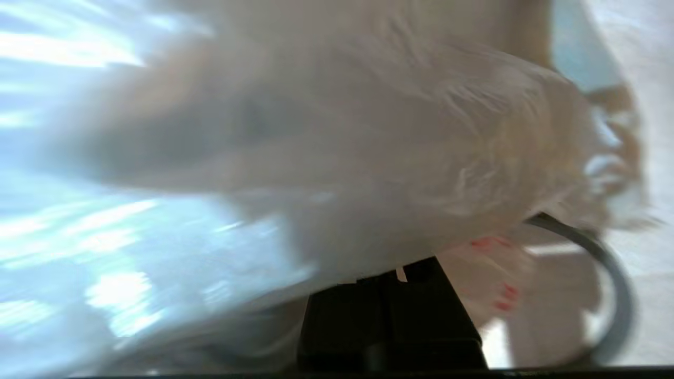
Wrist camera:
Q1. Could you figure out which of the point at 670,41 and the point at 646,287 is farther away?
A1. The point at 646,287

Q2. Looking at this photo, what's the depth of the point at 658,347?
A2. 33.4 centimetres

Q3. Estimate the extra distance from the camera to the point at 663,219 compared with the point at 632,37.
A3. 4.8 centimetres

Q4. Please report how much more distance separates the camera from the point at 649,299 than from the point at 666,130.
A4. 6.4 centimetres

Q5. distance the point at 646,287 and the point at 658,347
A5. 7.9 centimetres

Q6. Taking depth into account, what's the distance between the point at 649,299 and the point at 666,130?
A6. 17.0 centimetres

Q7. Now find how far the point at 663,219 is from the point at 670,41.
A7. 14.6 centimetres

